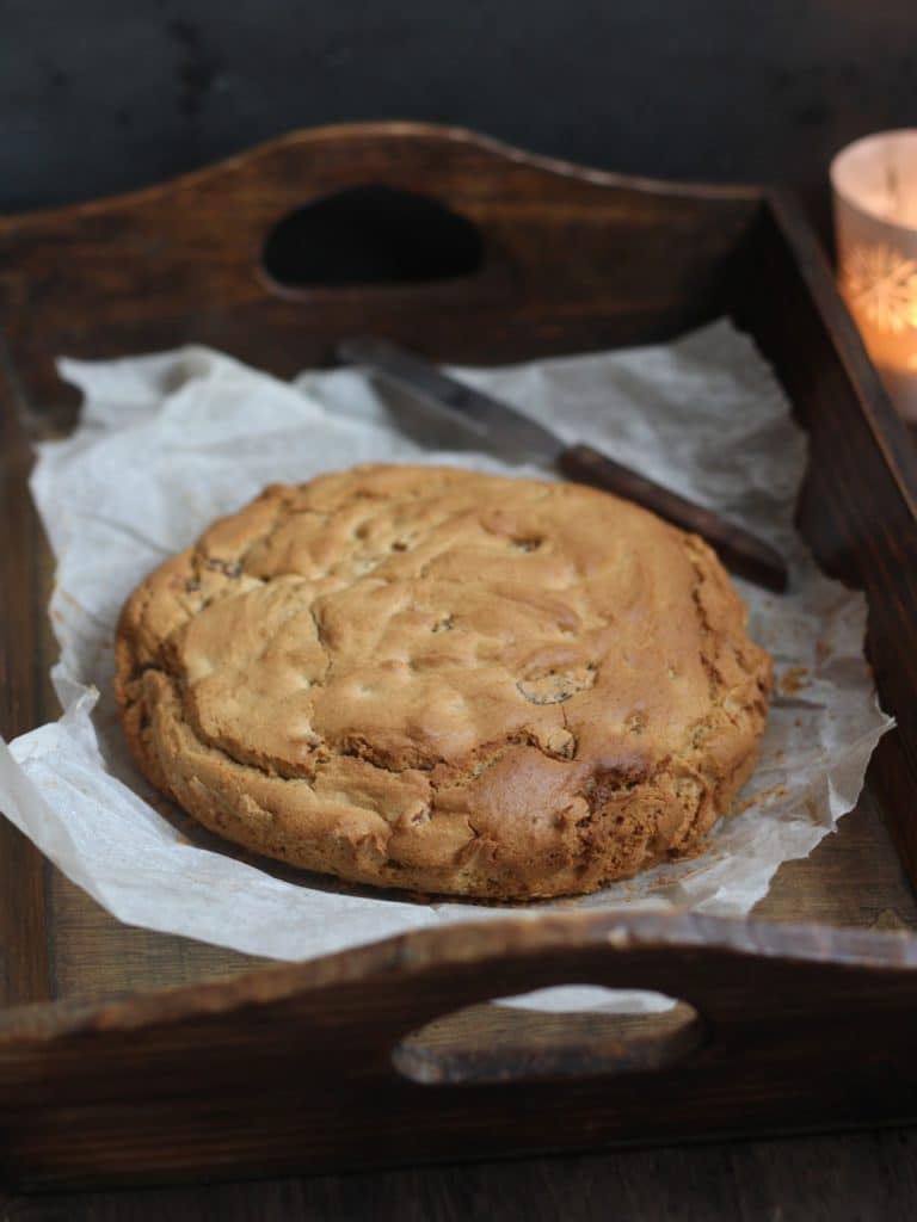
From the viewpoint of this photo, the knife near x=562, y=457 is 82.7 centimetres away.
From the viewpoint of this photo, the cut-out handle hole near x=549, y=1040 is 64.8 centimetres away.
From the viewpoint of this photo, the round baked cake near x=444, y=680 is 68.7 centimetres away.
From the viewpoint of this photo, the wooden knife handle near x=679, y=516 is 79.5 centimetres away.
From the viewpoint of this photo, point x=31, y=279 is 83.5 centimetres away.
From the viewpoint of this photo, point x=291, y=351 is 87.3 centimetres away.
